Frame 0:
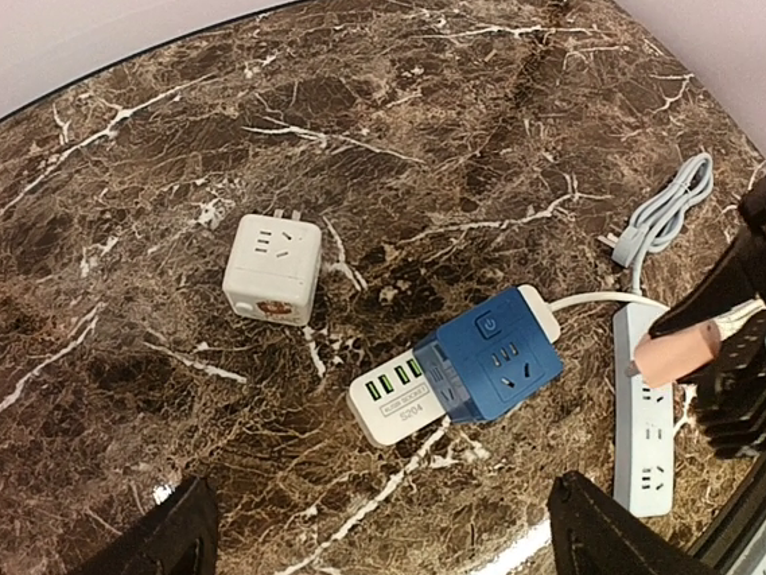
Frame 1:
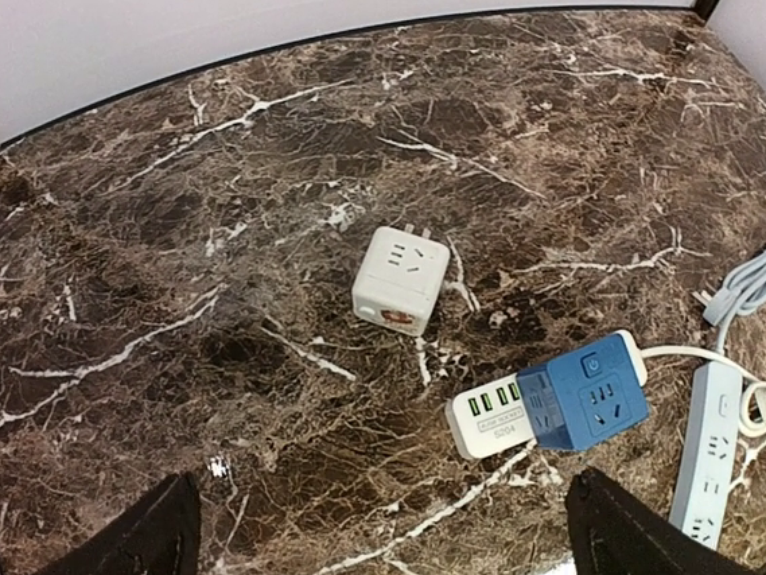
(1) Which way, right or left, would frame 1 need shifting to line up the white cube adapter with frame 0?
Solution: left
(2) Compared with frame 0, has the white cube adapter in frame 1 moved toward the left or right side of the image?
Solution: right
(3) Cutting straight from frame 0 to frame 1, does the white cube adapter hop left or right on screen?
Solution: right
